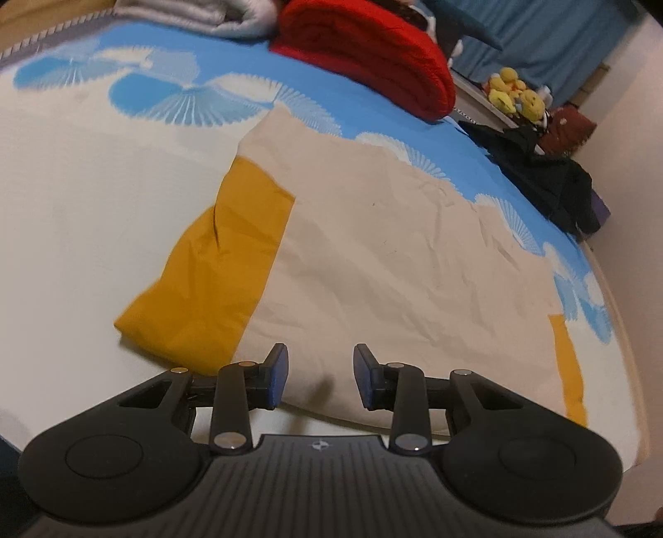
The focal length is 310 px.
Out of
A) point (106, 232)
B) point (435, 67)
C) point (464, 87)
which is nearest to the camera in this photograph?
point (106, 232)

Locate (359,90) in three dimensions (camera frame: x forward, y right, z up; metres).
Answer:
(0.738, 0.101, 0.514)

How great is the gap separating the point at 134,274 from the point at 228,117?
0.990ft

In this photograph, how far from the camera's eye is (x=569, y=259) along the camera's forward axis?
79.1 cm

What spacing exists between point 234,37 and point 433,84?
572 millimetres

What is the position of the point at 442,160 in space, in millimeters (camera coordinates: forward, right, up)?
(677, 292, 283)

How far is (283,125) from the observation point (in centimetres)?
38.4

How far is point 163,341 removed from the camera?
0.181m

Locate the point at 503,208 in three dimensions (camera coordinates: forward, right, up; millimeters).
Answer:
(686, 465, 173)

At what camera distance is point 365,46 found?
658 mm

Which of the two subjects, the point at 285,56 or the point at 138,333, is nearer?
the point at 138,333

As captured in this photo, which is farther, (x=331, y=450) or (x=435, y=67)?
(x=435, y=67)

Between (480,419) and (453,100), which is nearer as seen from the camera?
(480,419)

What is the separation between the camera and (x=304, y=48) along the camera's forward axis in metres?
0.691

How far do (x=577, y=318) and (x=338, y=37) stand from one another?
3.188ft

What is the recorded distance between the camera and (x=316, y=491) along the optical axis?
4.6 cm

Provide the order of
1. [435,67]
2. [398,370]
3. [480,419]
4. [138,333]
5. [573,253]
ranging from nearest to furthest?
[480,419]
[398,370]
[138,333]
[435,67]
[573,253]

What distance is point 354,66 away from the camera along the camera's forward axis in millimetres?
722

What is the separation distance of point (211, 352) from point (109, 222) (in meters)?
0.164

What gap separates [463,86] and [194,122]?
1288mm

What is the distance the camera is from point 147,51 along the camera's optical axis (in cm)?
45.5

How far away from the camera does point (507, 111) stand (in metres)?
1.145

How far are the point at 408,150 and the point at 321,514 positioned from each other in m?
0.677
